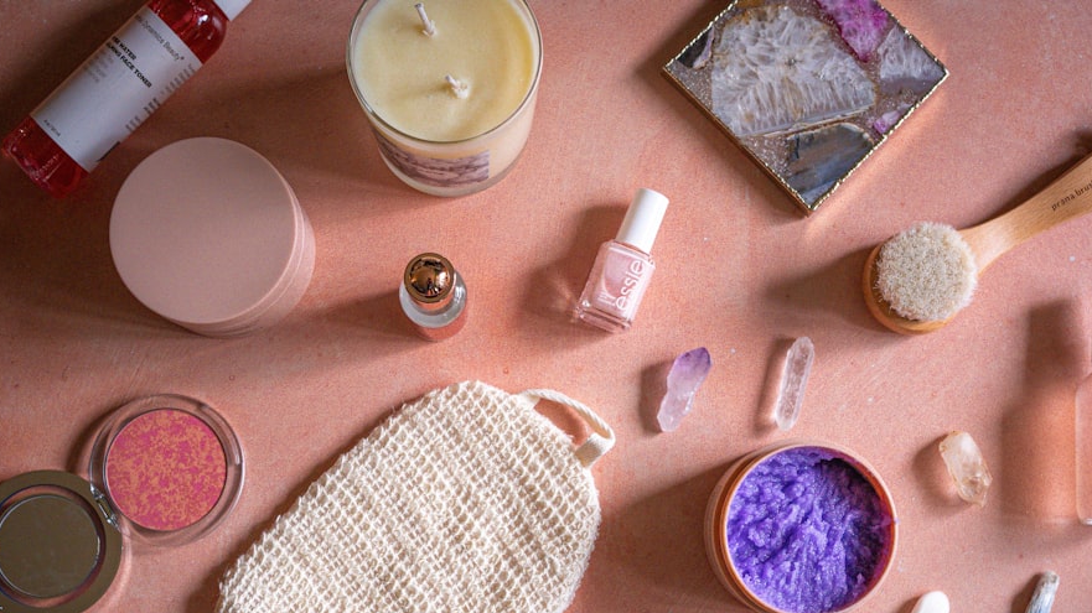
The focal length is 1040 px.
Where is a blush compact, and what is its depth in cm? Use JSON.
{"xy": [105, 509], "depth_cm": 47.2}
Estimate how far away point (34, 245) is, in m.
0.49
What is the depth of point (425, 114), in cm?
42.9
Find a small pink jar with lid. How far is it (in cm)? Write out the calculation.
Location: (212, 237)
Endpoints: (128, 177), (296, 301)
Span in the image = √((296 - 128)² + (301 - 177)²) = 209 px
True span ≈ 9.2 cm
Distance = focal length × true span / span in the image = 1040 × 9.2 / 209 = 45.8 cm
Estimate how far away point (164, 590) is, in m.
0.48
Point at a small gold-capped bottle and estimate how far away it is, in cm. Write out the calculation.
Location: (434, 296)
Endpoints: (422, 253), (445, 337)
Span in the image = √((445 - 422)² + (337 - 253)²) = 87 px
True span ≈ 3.8 cm
Distance = focal length × true span / span in the image = 1040 × 3.8 / 87 = 45.4 cm
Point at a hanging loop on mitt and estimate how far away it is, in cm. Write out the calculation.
Location: (588, 415)
Endpoints: (526, 390), (609, 451)
Span in the image = √((609 - 526)² + (451 - 390)²) = 103 px
True span ≈ 4.7 cm
Distance = focal length × true span / span in the image = 1040 × 4.7 / 103 = 47.5 cm
